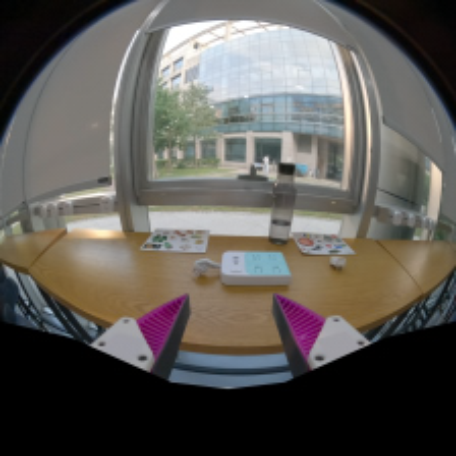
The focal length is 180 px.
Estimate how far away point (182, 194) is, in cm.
62.9
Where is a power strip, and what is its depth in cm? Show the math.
Pixel: (257, 267)
Edge pixels: (220, 268), (288, 268)
Span in the image = 288 - 220 = 68 px
True span: about 15.3 cm
Distance = focal length * true span / span in the image = 180 * 15.3 / 68 = 40.5 cm
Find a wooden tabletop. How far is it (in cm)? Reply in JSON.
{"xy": [123, 275], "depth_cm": 37.9}
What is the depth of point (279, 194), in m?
0.49
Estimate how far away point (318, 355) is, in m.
0.06
